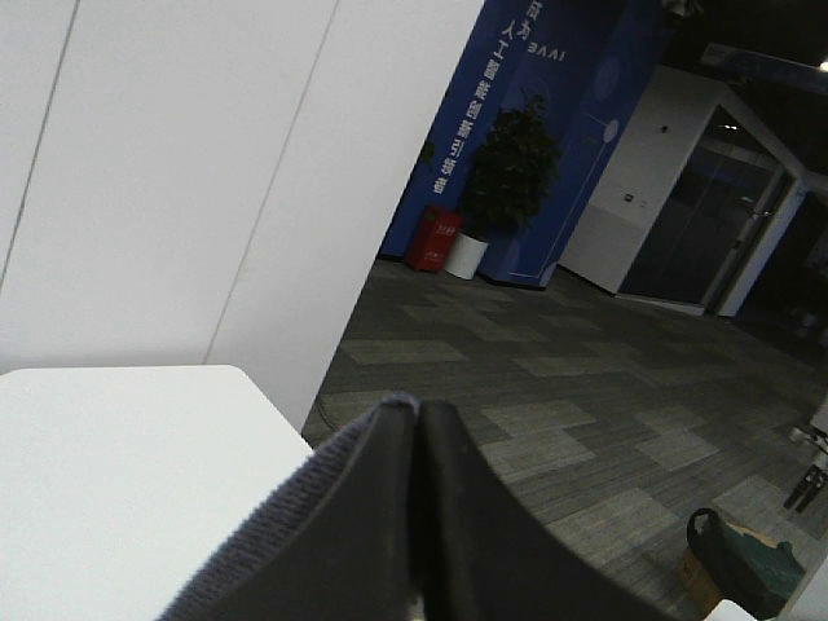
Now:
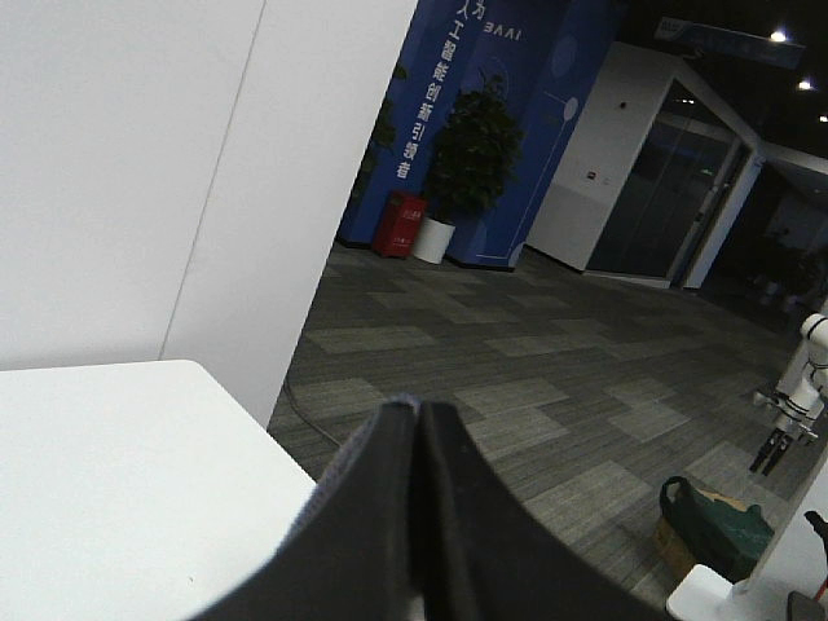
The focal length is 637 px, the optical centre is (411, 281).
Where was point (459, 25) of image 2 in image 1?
[504, 44]
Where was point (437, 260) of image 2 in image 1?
[469, 276]
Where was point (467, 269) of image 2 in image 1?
[499, 287]
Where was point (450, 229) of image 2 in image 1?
[484, 246]
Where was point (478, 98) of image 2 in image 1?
[518, 117]
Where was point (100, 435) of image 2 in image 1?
[151, 433]
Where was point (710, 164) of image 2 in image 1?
[751, 192]
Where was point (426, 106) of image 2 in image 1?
[466, 123]
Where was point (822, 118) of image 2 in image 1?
out of view
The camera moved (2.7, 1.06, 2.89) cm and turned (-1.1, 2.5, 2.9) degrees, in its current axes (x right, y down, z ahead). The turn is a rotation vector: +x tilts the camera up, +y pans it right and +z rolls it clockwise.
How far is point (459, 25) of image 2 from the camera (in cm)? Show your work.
Same point in image 1: (504, 44)
Lens distortion: small
Without the rotation = (504, 44) rotated by (1.1, -2.5, -2.9) degrees = (464, 27)
Disparity in x = 464 − 459 = 5 px, too small to triangulate
Estimated depth ≈ 540.4 cm
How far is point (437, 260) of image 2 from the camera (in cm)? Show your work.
Same point in image 1: (469, 276)
Lens distortion: small
Without the rotation = (469, 276) rotated by (1.1, -2.5, -2.9) degrees = (440, 262)
Disparity in x = 440 − 437 = 3 px, too small to triangulate
Estimated depth ≈ 591.8 cm
